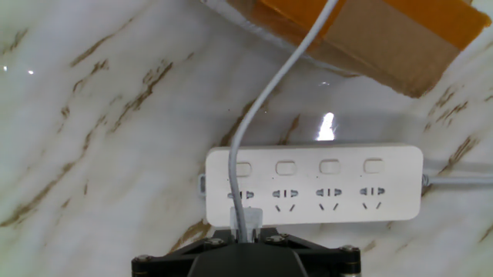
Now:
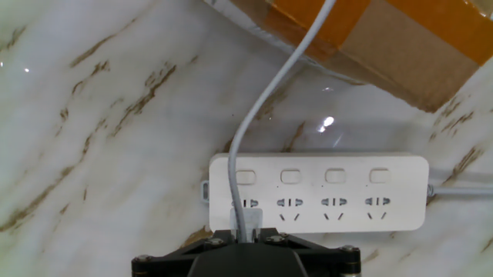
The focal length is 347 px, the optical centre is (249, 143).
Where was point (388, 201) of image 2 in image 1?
[383, 190]
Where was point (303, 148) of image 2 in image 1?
[299, 140]
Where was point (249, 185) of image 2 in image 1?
[244, 176]
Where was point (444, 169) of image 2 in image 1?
[439, 159]
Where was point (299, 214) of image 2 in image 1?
[294, 205]
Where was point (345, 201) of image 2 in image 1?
[340, 192]
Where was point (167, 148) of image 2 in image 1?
[165, 143]
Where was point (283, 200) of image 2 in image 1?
[278, 191]
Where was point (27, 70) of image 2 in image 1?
[30, 72]
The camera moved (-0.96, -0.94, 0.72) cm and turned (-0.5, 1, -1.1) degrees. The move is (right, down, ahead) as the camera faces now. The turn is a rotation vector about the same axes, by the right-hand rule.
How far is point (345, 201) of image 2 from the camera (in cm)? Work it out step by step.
Same point in image 1: (340, 192)
Lens distortion: small
With the camera's turn undone = (340, 192) rotated by (0.5, -1, 1.1) degrees = (333, 190)
Shift in x = 333 − 345 = -12 px
Pixels from centre = 333 − 249 = 84 px
Depth = (focal length × move right − pixels from centre × move ahead) ÷ shift = (347 × (-0.96) − 84 × 0.72) ÷ (-12) = (-333.12 − 60.48) ÷ (-12) = -393.6 ÷ (-12) = 32.8 cm
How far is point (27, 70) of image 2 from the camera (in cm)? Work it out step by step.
Same point in image 1: (30, 72)
Lens distortion: small
With the camera's turn undone = (30, 72) rotated by (0.5, -1, 1.1) degrees = (22, 64)
Shift in y = 64 − 70 = -6 px, too small to triangulate
Depth ≈ 31.6 cm
